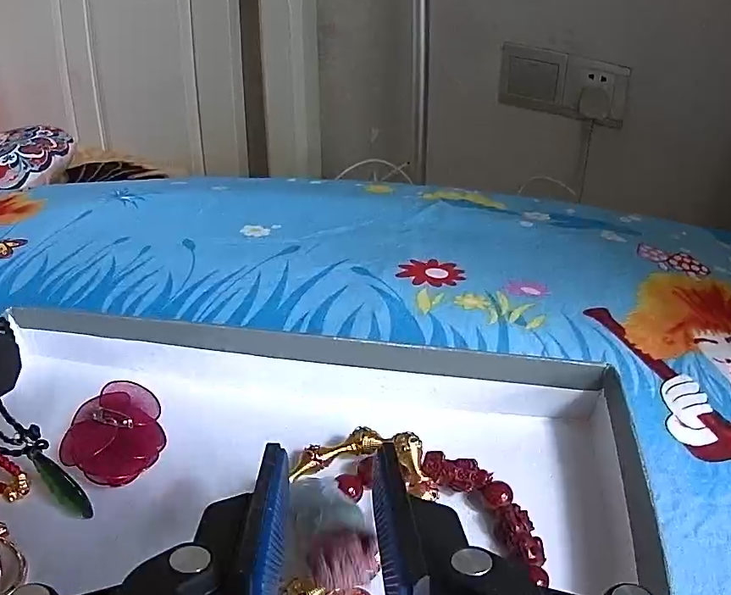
[INFO] the point at (696, 516) distance from lens: 17 centimeters
[INFO] camera depth of the pale pendant at (326, 513): 16 centimeters
[INFO] line length the white tray at (597, 398) to the point at (712, 592): 9 centimeters
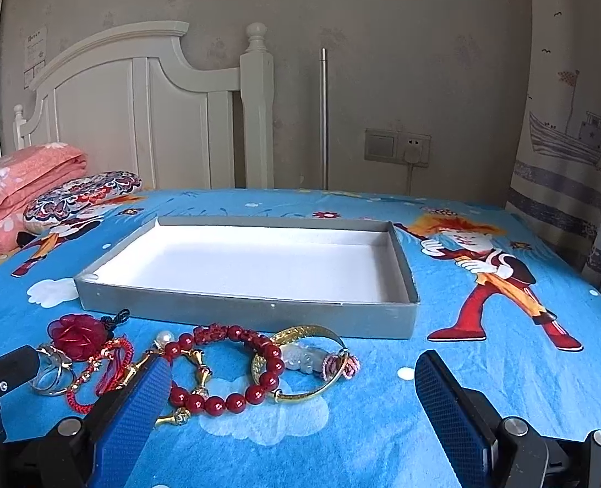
[INFO] the point at (362, 287) distance from lens: 30 centimeters
[INFO] camera depth of the shallow grey box at (246, 309): 24 centimeters
[INFO] line length the shallow grey box at (246, 309) to the point at (563, 199): 56 centimeters
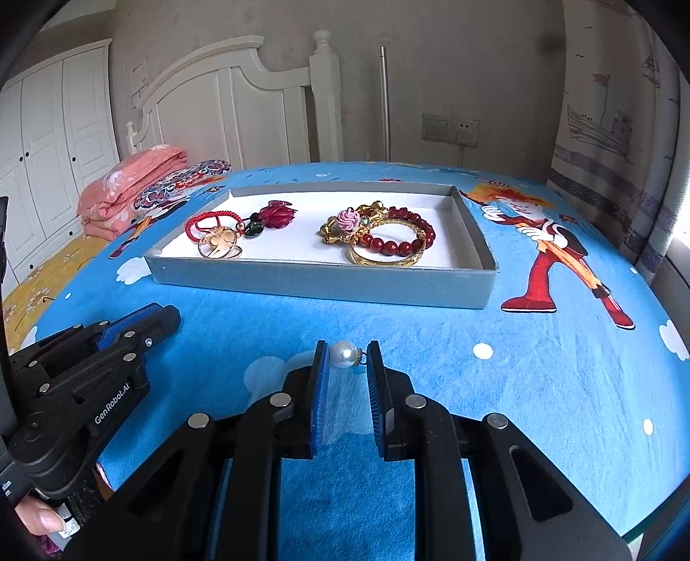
[INFO] the tray at (319, 283) distance from lens: 17 centimeters
[INFO] camera depth of the point at (239, 174): 49 centimeters
[INFO] line length the tray at (319, 283) to the point at (239, 174): 45 centimeters
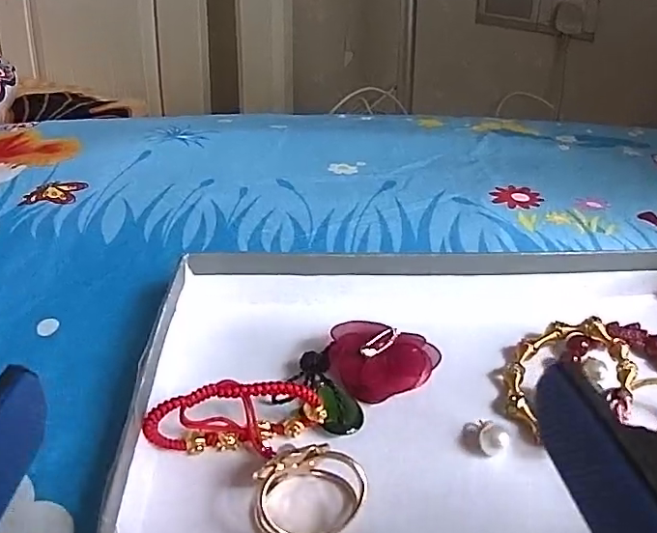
[INFO] the loose pearl at (486, 440) distance from lens: 24 centimeters
[INFO] camera depth of the point at (442, 79): 82 centimeters
[INFO] line length the point at (442, 79) to the loose pearl at (486, 440): 68 centimeters
